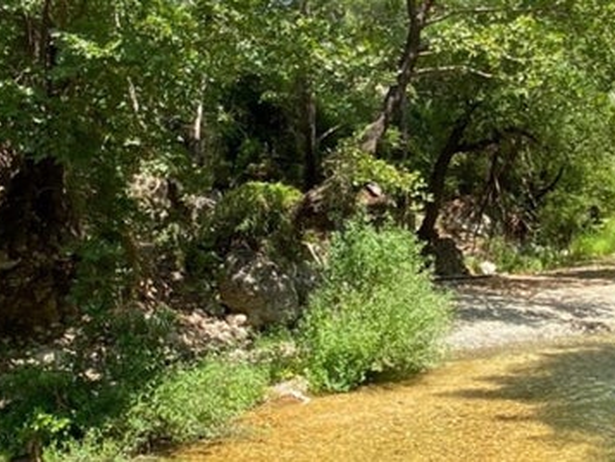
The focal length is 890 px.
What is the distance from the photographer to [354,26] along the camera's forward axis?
1805 centimetres

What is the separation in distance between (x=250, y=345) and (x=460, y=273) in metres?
11.0

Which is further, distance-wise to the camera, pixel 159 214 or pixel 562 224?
pixel 562 224

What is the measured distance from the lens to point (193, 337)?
40.4ft

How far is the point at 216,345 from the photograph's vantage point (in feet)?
39.3

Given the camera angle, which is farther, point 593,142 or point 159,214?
point 593,142

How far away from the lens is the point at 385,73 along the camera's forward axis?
50.1 feet

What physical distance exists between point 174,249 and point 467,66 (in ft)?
26.1

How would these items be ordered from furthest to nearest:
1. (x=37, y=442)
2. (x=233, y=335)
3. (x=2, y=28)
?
(x=233, y=335), (x=2, y=28), (x=37, y=442)

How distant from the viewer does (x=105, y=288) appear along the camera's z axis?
1010 cm

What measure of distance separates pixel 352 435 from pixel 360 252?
325 centimetres

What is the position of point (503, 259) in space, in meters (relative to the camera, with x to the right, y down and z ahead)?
(5.51, 0.80, 24.56)

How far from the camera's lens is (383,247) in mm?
11368

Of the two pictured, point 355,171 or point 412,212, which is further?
point 412,212

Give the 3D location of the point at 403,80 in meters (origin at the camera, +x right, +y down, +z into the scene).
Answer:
(1.75, -2.73, 15.99)

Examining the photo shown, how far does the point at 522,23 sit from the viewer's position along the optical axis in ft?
51.8

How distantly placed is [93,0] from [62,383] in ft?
14.4

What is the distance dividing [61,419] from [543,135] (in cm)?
1637

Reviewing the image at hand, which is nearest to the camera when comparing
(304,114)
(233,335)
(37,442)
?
(37,442)

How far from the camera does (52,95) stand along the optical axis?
9.63 meters

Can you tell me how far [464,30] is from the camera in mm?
15861

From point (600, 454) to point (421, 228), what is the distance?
569 inches

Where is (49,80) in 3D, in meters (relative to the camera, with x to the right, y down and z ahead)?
(-2.79, -1.63, 9.78)
